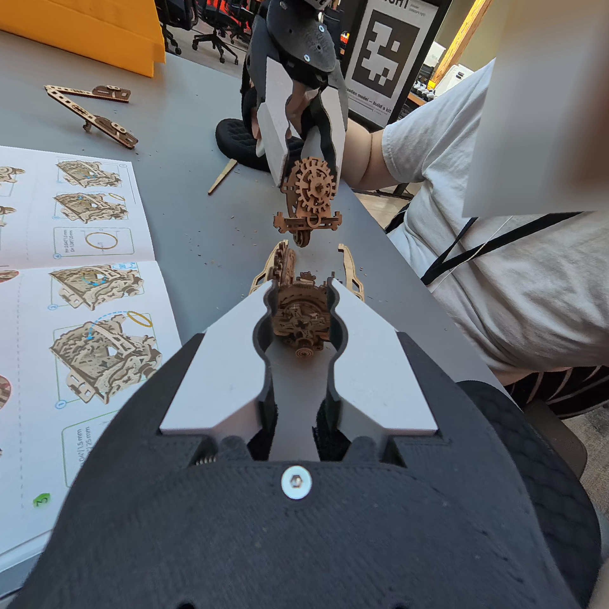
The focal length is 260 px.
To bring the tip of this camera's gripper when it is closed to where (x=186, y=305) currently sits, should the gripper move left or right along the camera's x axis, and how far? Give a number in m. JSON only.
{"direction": "left", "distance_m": 0.087}

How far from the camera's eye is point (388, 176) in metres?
0.485

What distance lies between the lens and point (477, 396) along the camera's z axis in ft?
0.696

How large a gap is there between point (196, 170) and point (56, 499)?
31.8 cm

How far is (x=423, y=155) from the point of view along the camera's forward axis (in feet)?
1.391

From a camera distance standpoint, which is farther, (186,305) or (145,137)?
(145,137)

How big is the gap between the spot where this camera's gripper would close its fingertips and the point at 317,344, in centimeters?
5.1

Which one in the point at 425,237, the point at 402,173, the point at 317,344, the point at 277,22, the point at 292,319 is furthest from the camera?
the point at 402,173

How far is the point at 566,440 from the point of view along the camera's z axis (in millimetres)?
401

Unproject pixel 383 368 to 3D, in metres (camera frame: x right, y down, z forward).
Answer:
(0.025, 0.020, 0.079)

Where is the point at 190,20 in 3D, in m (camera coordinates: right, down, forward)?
(-1.001, -2.486, 2.236)

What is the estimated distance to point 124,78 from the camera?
0.397 m

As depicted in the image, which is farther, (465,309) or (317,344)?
(465,309)

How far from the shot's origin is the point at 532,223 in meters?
0.299

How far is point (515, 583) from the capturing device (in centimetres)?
3.9

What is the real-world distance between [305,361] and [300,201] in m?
0.139

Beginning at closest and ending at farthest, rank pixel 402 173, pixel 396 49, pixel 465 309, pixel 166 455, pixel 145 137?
pixel 166 455
pixel 145 137
pixel 465 309
pixel 402 173
pixel 396 49

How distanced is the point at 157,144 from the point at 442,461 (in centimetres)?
40.5

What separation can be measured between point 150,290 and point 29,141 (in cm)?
22.0

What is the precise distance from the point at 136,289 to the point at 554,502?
31.6 cm

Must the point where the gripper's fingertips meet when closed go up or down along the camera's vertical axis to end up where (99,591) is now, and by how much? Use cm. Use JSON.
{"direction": "down", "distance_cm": 5.7}

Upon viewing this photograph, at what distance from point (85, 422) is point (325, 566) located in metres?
0.137

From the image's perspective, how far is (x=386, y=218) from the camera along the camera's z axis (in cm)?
227.1

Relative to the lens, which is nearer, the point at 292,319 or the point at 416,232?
the point at 292,319

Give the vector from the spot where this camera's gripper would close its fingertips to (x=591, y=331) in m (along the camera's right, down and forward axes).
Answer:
(0.326, 0.045, 0.137)

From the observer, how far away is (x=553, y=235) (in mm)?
298

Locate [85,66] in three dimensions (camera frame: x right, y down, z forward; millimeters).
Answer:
(-323, -351, 376)
